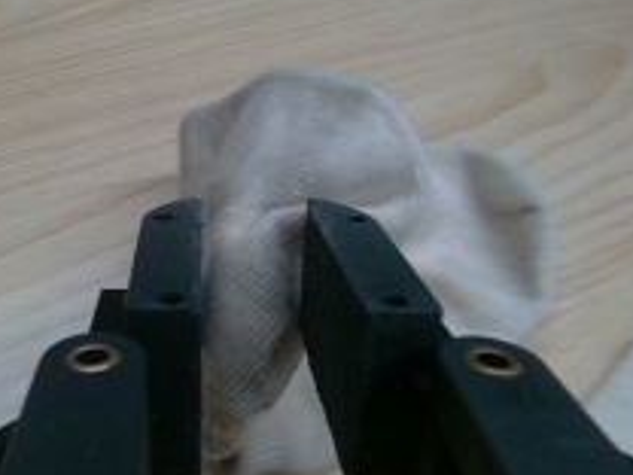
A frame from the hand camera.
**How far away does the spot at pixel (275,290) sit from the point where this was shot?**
Relative to the camera, the spot at pixel (275,290) sits at a depth of 0.100 m.

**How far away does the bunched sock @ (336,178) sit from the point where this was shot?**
Relative to the camera, the bunched sock @ (336,178) sits at a depth of 0.120 m.

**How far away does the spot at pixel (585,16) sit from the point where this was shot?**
Relative to the camera, the spot at pixel (585,16) sits at a depth of 0.311 m.

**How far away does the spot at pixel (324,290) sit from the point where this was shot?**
Relative to the camera, the spot at pixel (324,290) sits at a depth of 0.090 m.

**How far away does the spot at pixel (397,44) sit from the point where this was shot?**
Relative to the camera, the spot at pixel (397,44) sits at a depth of 0.256 m.

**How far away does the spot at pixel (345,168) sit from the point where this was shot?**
Relative to the camera, the spot at pixel (345,168) sits at a depth of 0.121 m.

